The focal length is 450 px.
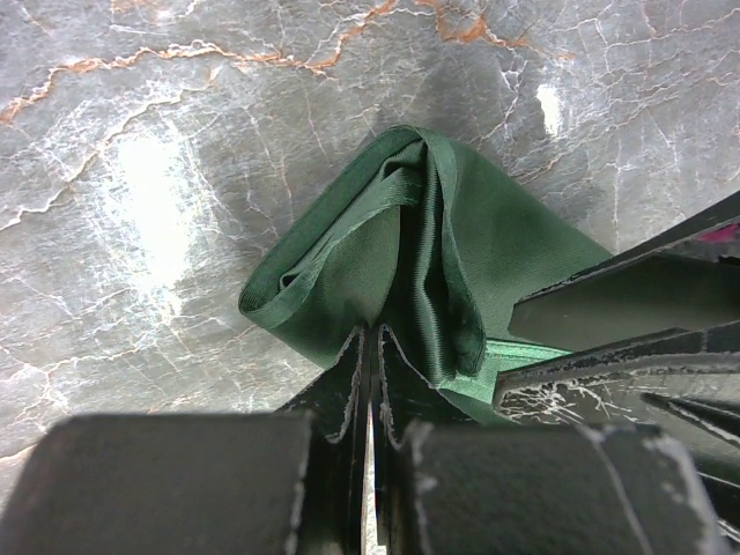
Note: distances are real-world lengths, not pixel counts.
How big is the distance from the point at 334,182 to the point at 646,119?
123 millimetres

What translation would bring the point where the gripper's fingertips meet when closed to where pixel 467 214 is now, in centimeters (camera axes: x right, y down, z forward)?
(3.2, -4.0, 0.2)

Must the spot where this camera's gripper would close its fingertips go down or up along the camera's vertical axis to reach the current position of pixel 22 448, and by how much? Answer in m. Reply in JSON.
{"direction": "down", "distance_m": 0.038}

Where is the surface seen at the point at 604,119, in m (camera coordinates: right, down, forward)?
(0.084, -0.059, 0.166)

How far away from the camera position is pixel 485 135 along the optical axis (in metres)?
0.16

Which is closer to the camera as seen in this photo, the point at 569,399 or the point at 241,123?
the point at 569,399

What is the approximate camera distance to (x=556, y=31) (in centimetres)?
15.0

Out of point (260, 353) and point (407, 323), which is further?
point (260, 353)

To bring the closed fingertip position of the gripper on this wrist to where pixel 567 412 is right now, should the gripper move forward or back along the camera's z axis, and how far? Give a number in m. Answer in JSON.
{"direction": "back", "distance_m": 0.039}

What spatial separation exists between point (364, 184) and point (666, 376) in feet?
0.31

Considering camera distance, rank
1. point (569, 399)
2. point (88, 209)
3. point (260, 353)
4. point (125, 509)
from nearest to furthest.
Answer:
point (125, 509) < point (569, 399) < point (88, 209) < point (260, 353)

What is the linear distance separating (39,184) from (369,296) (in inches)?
3.88

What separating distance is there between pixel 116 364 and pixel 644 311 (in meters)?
0.16

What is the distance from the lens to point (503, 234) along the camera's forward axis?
157 mm

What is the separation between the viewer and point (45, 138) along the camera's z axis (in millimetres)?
123

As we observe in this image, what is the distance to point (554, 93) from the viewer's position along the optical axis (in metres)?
0.16

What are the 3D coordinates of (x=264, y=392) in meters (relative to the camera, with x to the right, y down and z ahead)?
(-0.041, 0.042, 0.167)

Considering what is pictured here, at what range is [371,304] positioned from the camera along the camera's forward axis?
13.9 cm

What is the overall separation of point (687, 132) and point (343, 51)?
14.0 centimetres

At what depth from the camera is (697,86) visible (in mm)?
172

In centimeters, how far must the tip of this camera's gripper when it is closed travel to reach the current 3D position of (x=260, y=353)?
4.2

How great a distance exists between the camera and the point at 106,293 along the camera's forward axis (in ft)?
0.46

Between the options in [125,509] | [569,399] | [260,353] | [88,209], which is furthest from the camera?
[260,353]

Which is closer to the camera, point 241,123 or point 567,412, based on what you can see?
point 567,412

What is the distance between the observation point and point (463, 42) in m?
0.14

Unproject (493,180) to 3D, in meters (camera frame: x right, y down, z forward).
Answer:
(0.039, -0.033, 0.152)

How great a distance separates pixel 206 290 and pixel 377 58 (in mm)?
92
